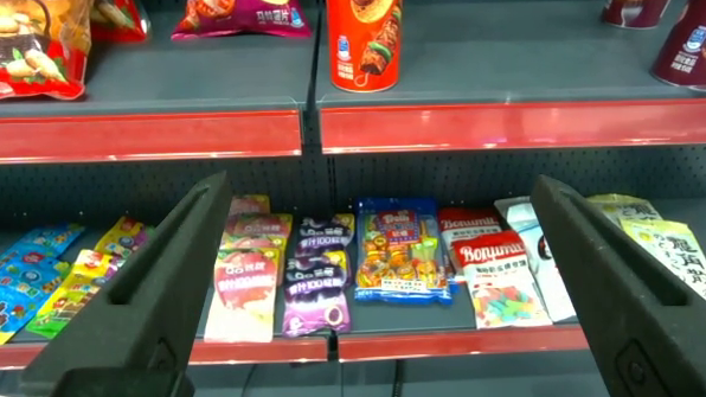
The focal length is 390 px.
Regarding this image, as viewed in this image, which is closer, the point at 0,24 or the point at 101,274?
the point at 0,24

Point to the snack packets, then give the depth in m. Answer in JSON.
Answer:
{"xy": [390, 251], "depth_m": 0.687}

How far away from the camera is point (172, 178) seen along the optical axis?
744 mm

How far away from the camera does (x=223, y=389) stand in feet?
3.049

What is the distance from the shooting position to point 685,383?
66mm

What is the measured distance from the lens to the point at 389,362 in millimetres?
972

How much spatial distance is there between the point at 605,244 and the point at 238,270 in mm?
633

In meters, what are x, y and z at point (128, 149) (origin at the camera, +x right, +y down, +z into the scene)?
(-0.200, -0.043, 0.346)

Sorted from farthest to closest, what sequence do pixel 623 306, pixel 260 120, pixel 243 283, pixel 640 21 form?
pixel 243 283, pixel 640 21, pixel 260 120, pixel 623 306

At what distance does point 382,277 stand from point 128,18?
512 millimetres

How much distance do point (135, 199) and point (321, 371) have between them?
0.591 m

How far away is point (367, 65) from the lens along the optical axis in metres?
0.336

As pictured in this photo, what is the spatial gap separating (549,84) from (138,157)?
0.379 m

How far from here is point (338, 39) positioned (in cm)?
33.3

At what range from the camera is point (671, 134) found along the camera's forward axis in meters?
0.344

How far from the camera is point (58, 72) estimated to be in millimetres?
353

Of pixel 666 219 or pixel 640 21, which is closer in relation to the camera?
pixel 640 21

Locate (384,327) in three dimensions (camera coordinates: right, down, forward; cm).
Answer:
(5.4, 21.0, 61.4)
